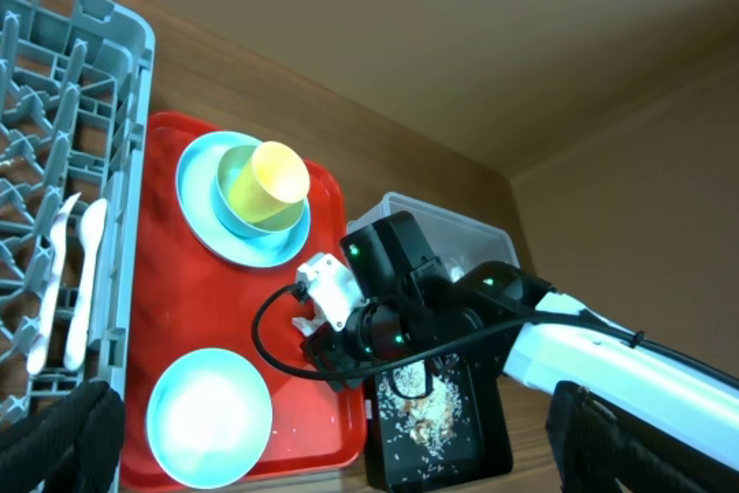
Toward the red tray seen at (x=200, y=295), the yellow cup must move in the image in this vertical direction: down.
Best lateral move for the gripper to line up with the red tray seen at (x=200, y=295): left.
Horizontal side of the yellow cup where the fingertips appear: right
